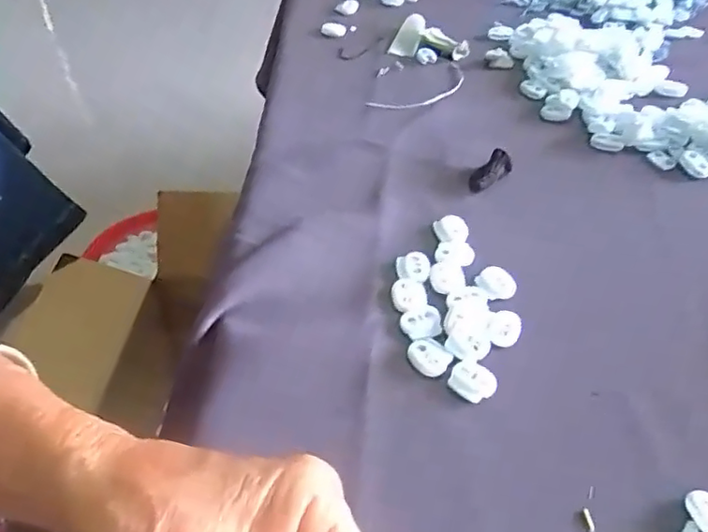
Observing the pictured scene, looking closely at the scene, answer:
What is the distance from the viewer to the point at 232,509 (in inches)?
7.42

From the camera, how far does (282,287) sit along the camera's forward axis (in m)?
0.352

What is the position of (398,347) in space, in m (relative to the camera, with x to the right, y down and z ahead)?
(0.024, 0.043, 0.325)

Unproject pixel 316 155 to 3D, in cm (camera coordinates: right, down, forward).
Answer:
(-2.7, -8.0, 44.0)

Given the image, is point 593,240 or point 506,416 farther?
point 593,240

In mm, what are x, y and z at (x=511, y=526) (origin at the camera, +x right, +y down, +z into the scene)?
(66, 110, 258)

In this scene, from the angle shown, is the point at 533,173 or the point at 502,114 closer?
the point at 533,173

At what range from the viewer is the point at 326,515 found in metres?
0.193

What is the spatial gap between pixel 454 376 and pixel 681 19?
43.0 centimetres

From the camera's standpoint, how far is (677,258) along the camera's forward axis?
35.9cm

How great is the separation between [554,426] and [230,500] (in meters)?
0.167

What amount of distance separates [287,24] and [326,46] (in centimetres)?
5.0

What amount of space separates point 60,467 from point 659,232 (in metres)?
0.340

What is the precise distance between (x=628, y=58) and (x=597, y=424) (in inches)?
13.04

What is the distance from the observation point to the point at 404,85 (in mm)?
503

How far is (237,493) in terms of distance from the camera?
7.54 inches

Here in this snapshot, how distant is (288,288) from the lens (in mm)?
350

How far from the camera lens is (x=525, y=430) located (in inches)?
11.43

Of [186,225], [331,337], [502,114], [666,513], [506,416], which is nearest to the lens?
[666,513]

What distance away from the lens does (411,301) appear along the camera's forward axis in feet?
1.120

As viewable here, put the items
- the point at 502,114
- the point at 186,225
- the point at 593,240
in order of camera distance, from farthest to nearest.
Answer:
the point at 186,225, the point at 502,114, the point at 593,240

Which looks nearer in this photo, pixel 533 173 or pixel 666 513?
pixel 666 513

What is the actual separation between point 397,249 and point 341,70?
22.2cm
